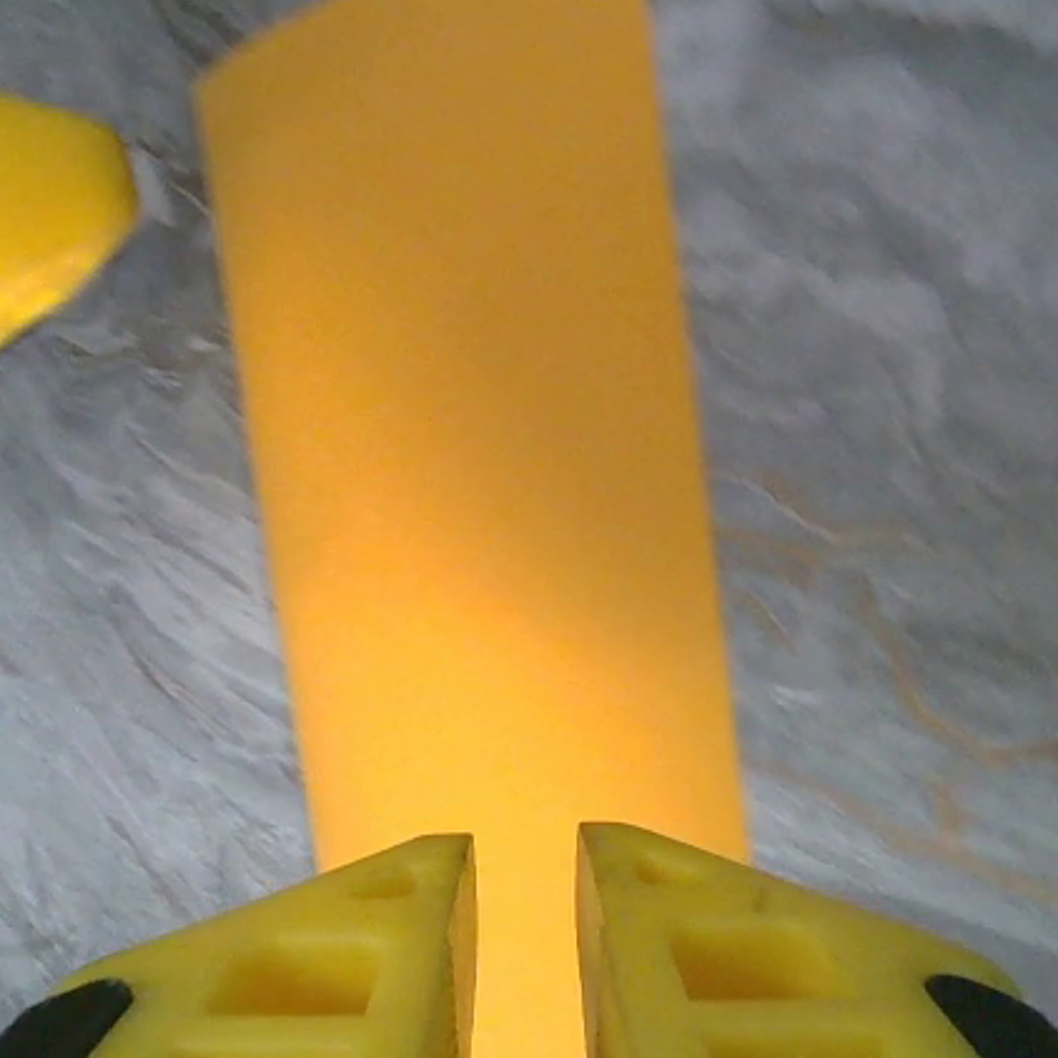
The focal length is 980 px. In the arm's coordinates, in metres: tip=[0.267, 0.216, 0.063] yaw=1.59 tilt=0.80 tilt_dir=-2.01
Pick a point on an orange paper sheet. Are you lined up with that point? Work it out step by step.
Orange paper sheet: at (439, 146)
Where the gripper would land, going straight down: (773, 740)
Offset right in the picture ≈ -0.054 m
Offset up in the picture ≈ 0.084 m
Picture right, in the arm's axes = (cos(yaw), sin(yaw)) = (cos(1.59), sin(1.59)) = (-0.019, 1.000)
Picture up, in the arm's axes = (-sin(yaw), cos(yaw)) = (-1.000, -0.019)
Move = offset right × picture right + offset up × picture up = -0.054 × (-0.019, 1.000) + 0.084 × (-1.000, -0.019) = (-0.083, -0.056) m
Goal = tip + move = (0.267, 0.216) + (-0.083, -0.056) = (0.184, 0.160) m
Length of the move = √((-0.083)² + (-0.056)²) = 0.100 m
Lined up (within 0.02 m)? 0.100 ≥ 0.02, so no
